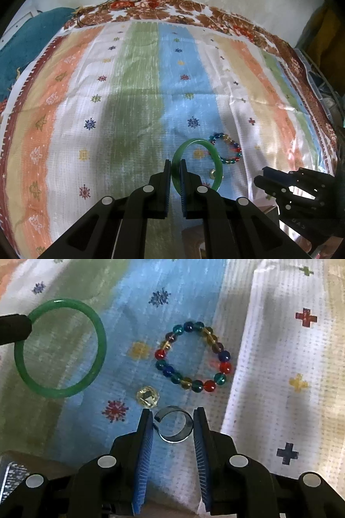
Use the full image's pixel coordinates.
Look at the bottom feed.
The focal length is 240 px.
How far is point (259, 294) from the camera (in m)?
0.21
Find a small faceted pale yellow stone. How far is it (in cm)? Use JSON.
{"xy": [146, 395], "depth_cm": 19.6}
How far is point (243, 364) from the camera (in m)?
0.19
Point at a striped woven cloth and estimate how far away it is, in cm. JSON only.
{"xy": [332, 338], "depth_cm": 17.5}
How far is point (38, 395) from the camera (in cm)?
21.3
